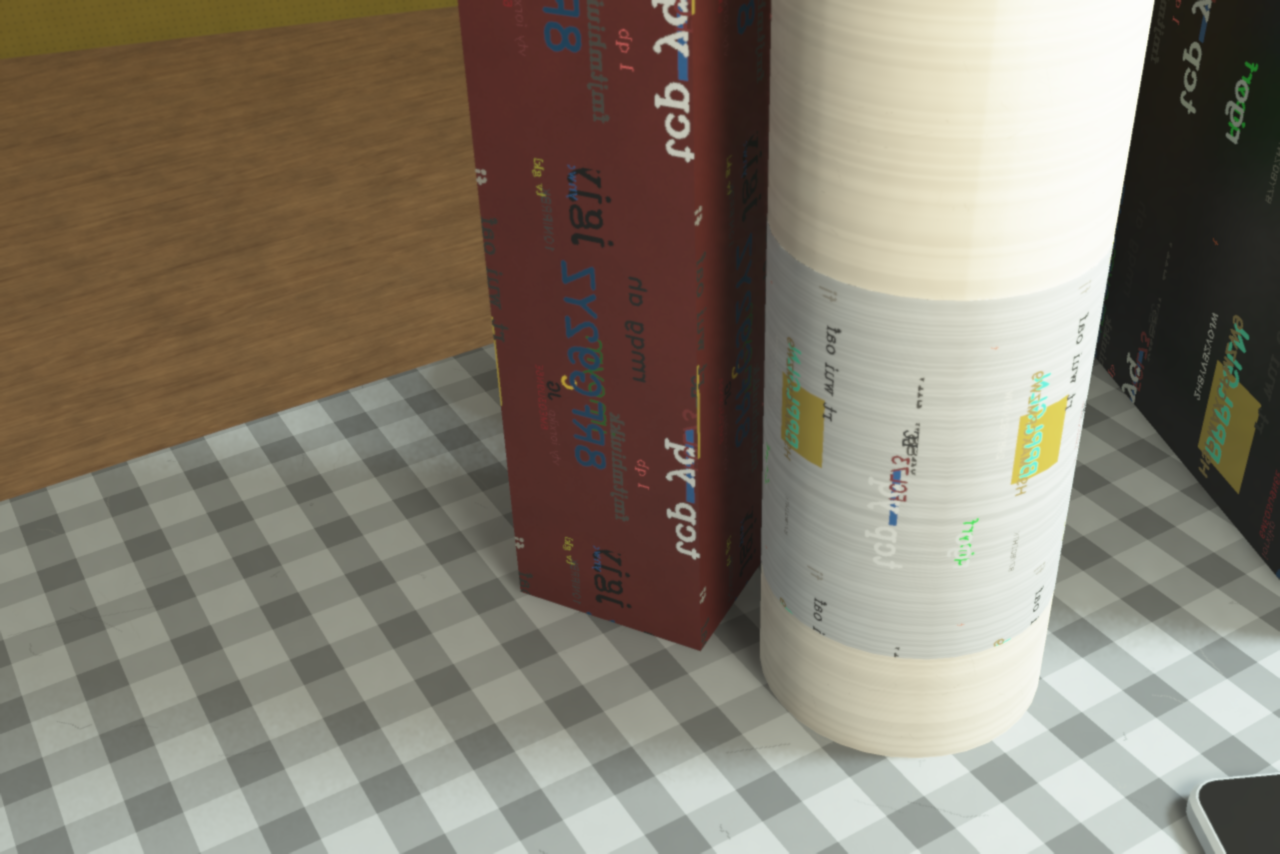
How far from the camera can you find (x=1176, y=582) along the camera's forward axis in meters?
0.49

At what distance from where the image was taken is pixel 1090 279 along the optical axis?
351 mm

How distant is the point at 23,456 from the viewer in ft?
5.66

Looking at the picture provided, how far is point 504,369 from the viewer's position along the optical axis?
0.44 metres

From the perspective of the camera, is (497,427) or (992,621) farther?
(497,427)

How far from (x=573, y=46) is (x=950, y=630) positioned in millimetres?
187

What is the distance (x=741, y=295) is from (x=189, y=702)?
215mm

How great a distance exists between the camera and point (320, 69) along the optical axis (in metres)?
2.75

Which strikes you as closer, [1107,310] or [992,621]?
[992,621]

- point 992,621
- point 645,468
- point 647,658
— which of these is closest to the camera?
point 992,621

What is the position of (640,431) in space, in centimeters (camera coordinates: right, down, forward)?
(0.0, 0.1, 42.7)

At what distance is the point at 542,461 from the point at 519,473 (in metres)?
0.01

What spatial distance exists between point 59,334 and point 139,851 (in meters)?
1.70

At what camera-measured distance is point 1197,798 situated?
0.40 metres

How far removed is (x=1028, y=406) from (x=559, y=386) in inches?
5.56

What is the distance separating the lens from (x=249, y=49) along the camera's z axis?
2858 millimetres

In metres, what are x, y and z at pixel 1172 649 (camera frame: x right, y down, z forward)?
(0.170, 0.071, 0.460)

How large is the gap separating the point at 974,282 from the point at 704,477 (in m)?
0.12

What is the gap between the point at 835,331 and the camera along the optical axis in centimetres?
35.6

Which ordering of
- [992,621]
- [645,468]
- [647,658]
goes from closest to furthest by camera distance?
[992,621] → [645,468] → [647,658]

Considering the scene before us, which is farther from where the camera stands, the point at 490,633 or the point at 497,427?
the point at 497,427

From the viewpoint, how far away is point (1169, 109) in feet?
1.70

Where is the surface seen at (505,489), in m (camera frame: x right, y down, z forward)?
(-0.050, 0.023, 0.542)
